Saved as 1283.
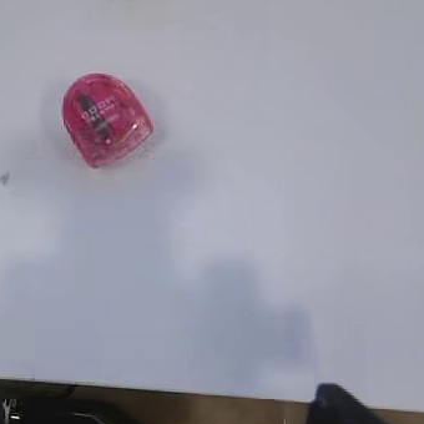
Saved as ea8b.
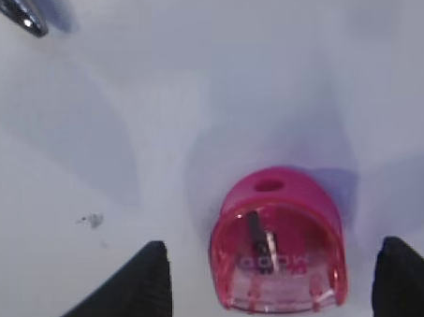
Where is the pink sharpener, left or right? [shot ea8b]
right
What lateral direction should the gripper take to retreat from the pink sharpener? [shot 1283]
right
